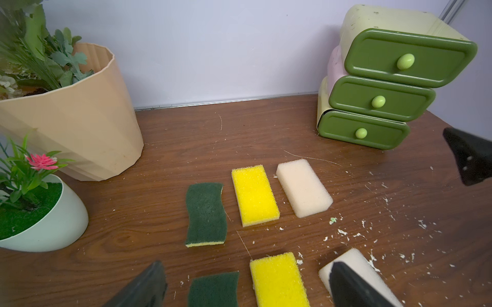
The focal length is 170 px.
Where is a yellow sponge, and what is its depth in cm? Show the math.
Location: (258, 209)
Edges: (249, 167), (261, 222)
Span in the image = √((261 - 249)² + (222 - 167)²) = 56 px
Real span ≈ 11.1 cm
Distance = focal length × real span / span in the image = 170 × 11.1 / 56 = 33.7 cm
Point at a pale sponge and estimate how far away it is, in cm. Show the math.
Location: (308, 195)
Edges: (291, 161), (317, 213)
Span in the image = √((317 - 291)² + (213 - 161)²) = 58 px
Real span ≈ 11.2 cm
Distance = focal length × real span / span in the image = 170 × 11.2 / 58 = 32.8 cm
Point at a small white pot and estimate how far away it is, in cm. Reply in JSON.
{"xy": [57, 230], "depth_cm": 24.7}
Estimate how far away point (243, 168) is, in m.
0.369
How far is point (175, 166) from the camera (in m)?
0.393
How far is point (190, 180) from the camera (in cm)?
37.0
